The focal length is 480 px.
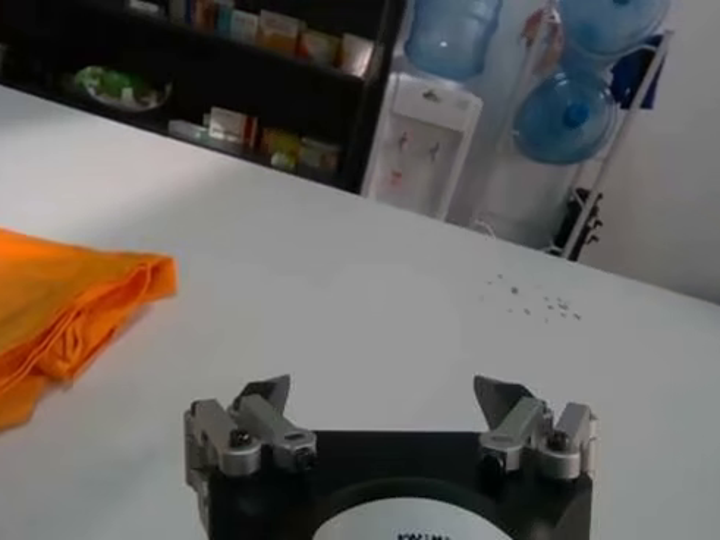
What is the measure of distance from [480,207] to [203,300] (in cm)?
171.5

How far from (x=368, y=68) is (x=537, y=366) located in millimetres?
1366

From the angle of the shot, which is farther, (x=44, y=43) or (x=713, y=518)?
(x=44, y=43)

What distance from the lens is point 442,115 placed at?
1467mm

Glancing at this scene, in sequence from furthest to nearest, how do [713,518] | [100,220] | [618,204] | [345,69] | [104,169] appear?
1. [618,204]
2. [345,69]
3. [104,169]
4. [100,220]
5. [713,518]

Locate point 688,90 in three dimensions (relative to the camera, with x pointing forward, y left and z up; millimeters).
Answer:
(1655, -1140, 623)

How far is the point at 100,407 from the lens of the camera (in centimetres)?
27.0

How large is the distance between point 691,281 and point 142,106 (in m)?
2.281

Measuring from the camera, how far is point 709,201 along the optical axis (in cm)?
179.2

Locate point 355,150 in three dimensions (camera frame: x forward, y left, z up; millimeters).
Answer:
(1628, 16, 404)

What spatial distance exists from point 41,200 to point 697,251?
216.2 centimetres

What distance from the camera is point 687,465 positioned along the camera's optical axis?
0.346 meters

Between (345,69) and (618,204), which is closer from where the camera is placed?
(345,69)

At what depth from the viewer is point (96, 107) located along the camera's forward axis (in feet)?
5.837

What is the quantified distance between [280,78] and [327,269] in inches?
62.49

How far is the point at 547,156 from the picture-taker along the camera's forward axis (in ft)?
4.850

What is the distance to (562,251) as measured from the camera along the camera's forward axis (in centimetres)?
162.8

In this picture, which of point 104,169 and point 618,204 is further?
point 618,204

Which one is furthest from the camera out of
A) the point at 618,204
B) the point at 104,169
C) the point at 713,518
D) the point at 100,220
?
the point at 618,204

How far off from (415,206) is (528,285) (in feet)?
3.665

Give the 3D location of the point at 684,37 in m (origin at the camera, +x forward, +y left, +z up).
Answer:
(1.595, -1.083, 0.777)

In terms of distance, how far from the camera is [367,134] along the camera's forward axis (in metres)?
1.603

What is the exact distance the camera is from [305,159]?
1.859 m
